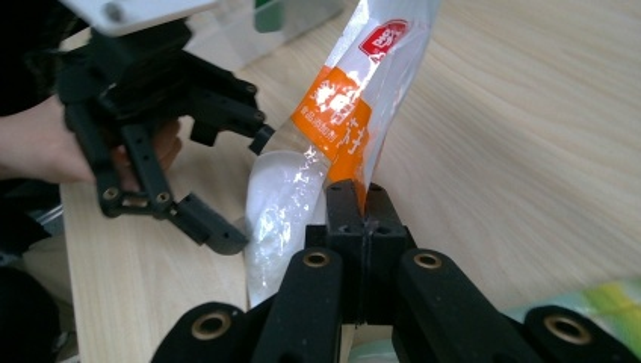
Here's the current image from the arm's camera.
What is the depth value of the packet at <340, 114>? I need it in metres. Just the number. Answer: 0.13
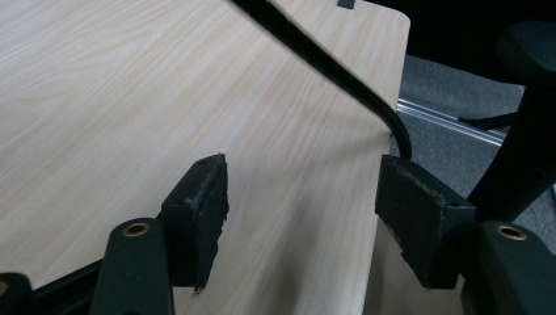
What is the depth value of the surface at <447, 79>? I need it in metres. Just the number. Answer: 1.47
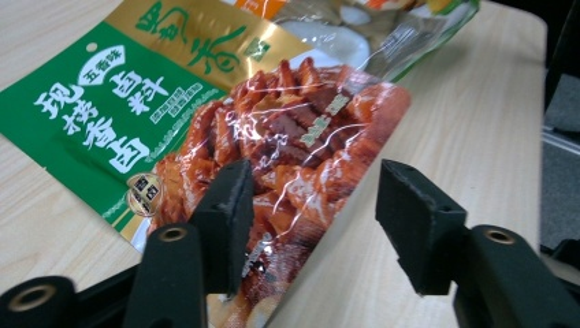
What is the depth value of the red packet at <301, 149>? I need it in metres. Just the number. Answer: 0.16
